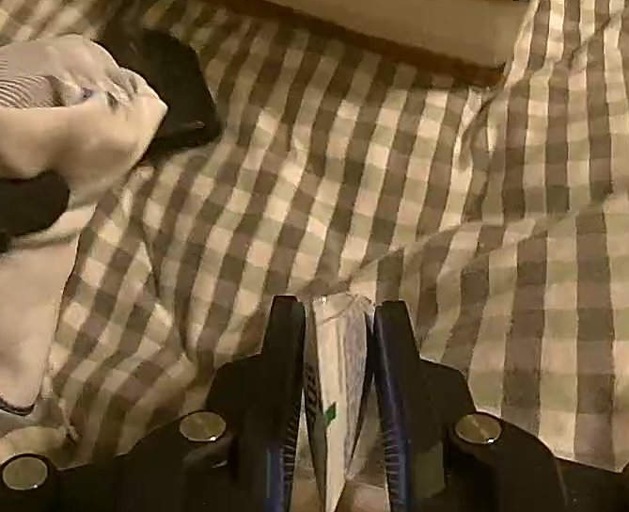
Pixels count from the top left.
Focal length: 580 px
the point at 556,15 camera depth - 27.0 cm
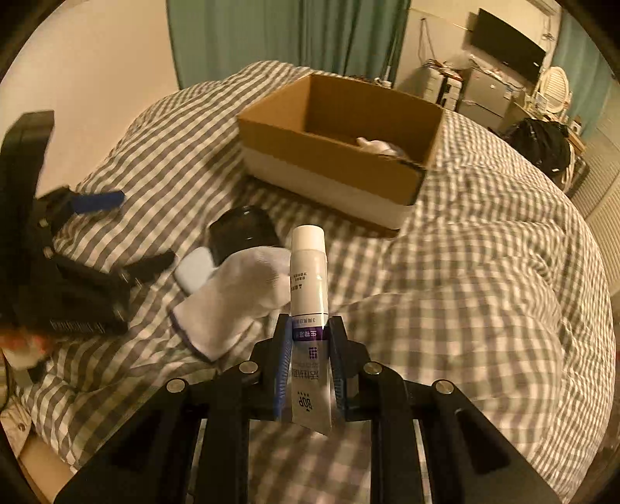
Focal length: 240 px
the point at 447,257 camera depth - 21.8 cm
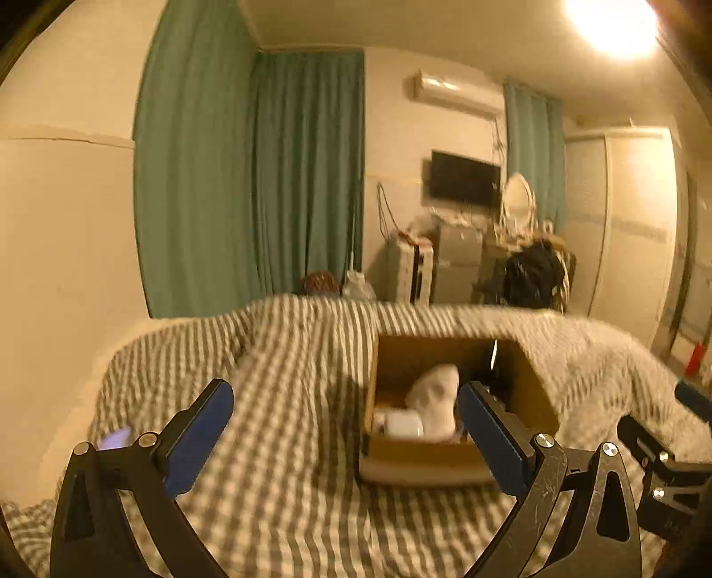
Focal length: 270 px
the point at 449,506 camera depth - 22.8 cm
